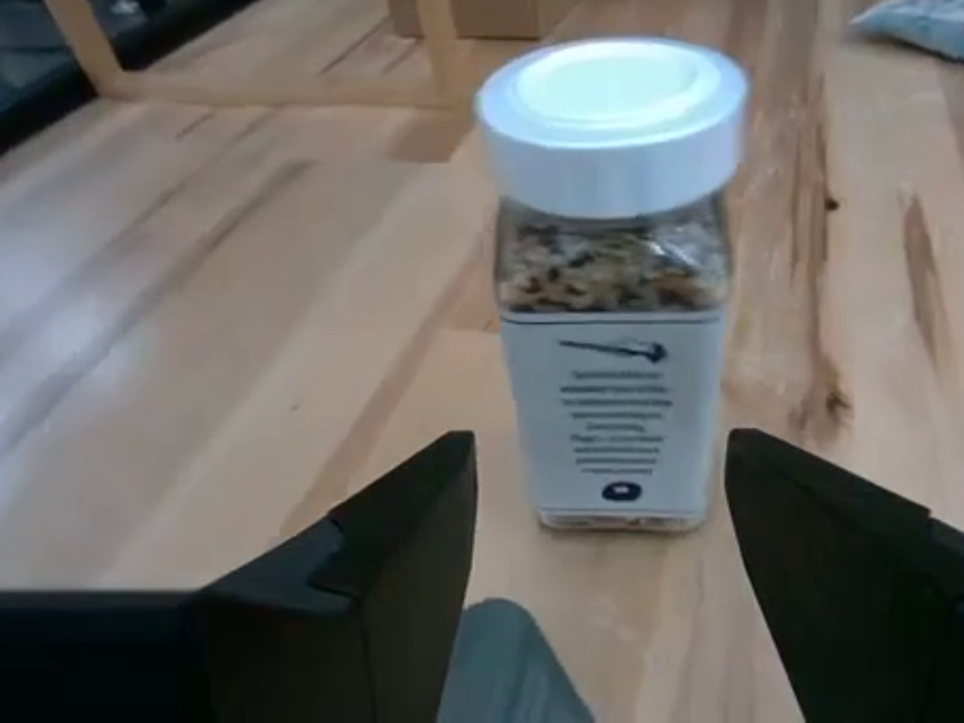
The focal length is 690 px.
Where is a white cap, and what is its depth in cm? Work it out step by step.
Position in the image: (609, 111)
Endpoints: (484, 128), (742, 128)
Size in the image = 742 - 484 = 258 px
Real size ≈ 4.2 cm
Distance = focal length * real size / size in the image = 690 * 4.2 / 258 = 11.2 cm
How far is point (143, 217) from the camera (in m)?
0.33
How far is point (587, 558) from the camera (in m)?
0.17
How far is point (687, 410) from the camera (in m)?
0.14
